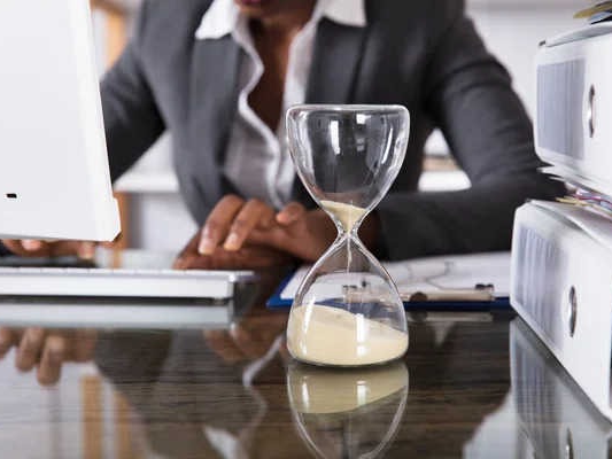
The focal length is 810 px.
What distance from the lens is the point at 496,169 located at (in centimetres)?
140

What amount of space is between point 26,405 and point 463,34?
132 centimetres

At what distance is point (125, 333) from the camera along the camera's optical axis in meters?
0.71

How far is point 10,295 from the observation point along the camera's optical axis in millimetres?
885

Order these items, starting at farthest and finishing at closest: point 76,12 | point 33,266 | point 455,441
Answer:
point 33,266
point 76,12
point 455,441

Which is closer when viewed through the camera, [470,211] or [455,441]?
[455,441]

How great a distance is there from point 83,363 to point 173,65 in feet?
4.02

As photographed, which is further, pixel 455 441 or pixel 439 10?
pixel 439 10

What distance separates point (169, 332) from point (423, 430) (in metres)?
0.31

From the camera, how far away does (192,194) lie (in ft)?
5.84

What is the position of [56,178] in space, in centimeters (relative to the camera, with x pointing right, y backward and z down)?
(-20, -65, -4)

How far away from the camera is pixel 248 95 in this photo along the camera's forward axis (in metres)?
1.72

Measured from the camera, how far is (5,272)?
88cm

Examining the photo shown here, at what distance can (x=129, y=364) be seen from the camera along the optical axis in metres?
0.61

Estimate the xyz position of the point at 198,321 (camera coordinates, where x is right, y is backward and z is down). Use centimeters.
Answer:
(-10, -75, 9)

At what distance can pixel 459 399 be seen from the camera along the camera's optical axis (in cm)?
52

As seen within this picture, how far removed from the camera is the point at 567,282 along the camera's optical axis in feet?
1.82

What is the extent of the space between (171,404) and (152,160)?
9.33ft

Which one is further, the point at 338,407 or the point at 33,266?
the point at 33,266

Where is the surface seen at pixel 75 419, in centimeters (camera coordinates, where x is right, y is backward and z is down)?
(-14, -49, 12)

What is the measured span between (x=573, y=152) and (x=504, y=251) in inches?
22.5

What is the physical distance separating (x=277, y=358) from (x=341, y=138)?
0.18 m

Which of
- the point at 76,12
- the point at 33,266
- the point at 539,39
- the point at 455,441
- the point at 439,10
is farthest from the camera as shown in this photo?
the point at 539,39
